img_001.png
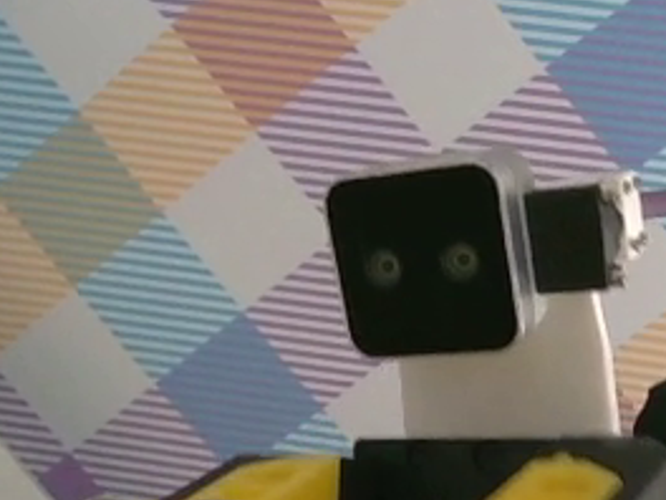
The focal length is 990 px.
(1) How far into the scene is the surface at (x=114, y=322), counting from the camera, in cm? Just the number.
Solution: 73.4
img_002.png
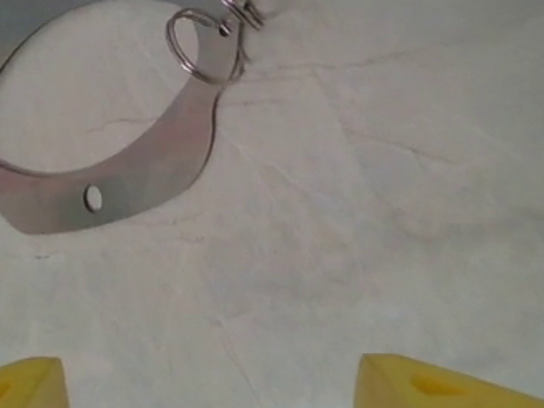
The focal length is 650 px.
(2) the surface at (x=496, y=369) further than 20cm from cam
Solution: No.
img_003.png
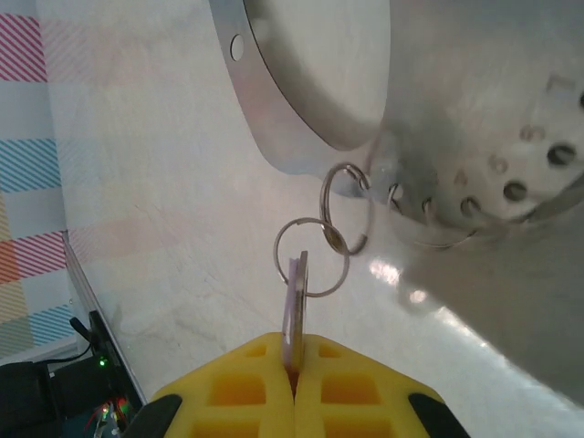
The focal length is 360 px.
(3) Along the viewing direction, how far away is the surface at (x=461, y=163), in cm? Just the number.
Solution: 8.6
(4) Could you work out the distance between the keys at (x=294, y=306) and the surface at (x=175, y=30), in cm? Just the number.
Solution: 17.0
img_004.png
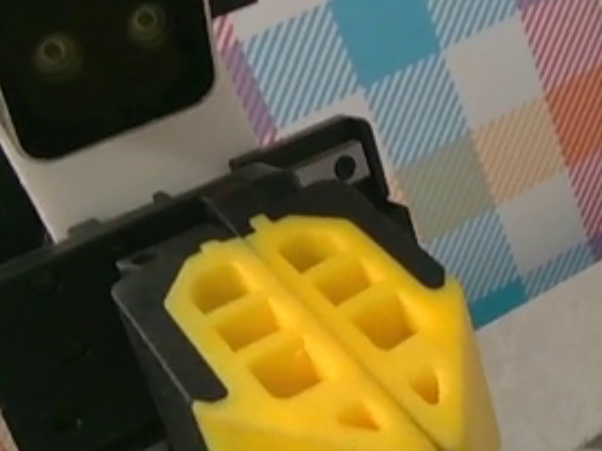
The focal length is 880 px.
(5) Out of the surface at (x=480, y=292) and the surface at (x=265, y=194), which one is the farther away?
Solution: surface at (x=480, y=292)
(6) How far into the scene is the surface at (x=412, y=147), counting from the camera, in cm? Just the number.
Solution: 83.7
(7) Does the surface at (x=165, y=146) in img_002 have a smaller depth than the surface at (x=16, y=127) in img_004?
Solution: No.
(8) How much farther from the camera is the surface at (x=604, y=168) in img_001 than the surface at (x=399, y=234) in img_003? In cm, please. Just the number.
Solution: 53.5
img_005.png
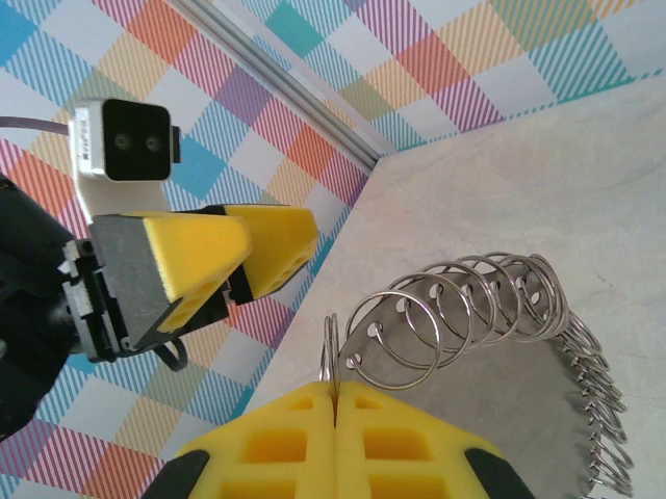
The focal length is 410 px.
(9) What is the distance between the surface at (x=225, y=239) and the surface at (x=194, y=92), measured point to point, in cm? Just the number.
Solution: 68.3
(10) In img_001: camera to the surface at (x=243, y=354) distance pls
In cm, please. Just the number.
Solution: 71.5
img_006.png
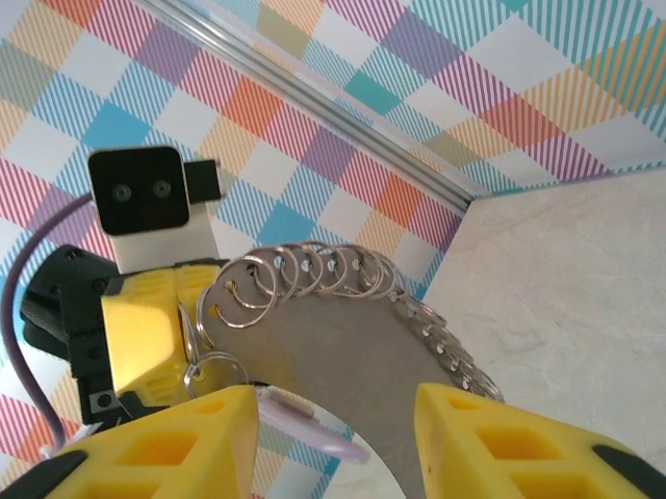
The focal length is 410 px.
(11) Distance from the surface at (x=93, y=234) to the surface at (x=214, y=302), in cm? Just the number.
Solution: 69.3
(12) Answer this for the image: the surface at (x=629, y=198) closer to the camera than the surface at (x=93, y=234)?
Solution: Yes.
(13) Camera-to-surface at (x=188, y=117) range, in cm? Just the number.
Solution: 75.3
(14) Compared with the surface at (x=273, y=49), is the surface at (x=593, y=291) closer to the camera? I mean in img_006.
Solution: Yes.
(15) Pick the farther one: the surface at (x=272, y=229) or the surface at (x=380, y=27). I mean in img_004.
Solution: surface at (x=380, y=27)
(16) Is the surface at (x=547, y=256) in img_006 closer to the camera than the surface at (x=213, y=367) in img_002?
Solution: No.
